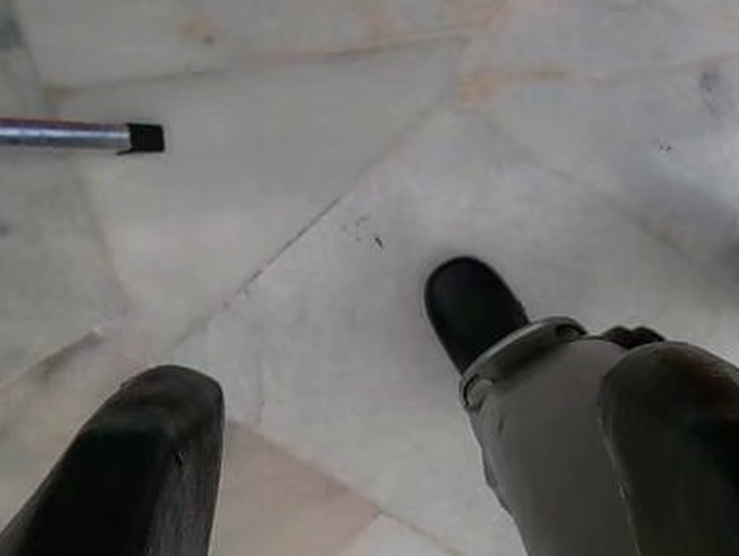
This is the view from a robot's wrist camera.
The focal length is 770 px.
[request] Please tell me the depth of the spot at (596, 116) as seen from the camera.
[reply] It's 612 mm away.
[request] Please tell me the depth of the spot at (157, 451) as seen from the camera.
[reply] It's 72 mm away.
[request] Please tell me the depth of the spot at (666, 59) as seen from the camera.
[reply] It's 608 mm away.
